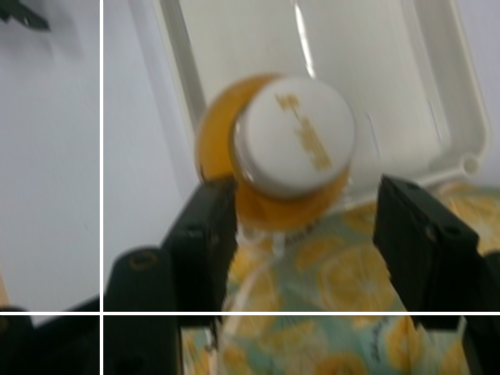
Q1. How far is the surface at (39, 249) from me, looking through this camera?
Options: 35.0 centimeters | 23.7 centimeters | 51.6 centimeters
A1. 23.7 centimeters

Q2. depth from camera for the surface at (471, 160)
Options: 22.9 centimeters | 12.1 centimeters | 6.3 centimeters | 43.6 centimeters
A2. 22.9 centimeters

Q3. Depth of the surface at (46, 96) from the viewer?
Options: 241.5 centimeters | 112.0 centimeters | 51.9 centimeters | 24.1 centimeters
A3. 24.1 centimeters

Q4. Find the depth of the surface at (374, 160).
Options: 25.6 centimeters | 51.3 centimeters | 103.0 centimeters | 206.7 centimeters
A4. 25.6 centimeters

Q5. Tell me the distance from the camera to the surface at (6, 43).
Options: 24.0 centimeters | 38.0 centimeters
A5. 24.0 centimeters

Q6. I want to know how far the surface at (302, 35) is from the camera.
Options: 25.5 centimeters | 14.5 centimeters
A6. 25.5 centimeters

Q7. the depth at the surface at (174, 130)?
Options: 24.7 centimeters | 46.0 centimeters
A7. 24.7 centimeters

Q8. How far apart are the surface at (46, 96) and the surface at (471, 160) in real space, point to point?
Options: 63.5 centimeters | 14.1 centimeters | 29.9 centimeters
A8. 29.9 centimeters

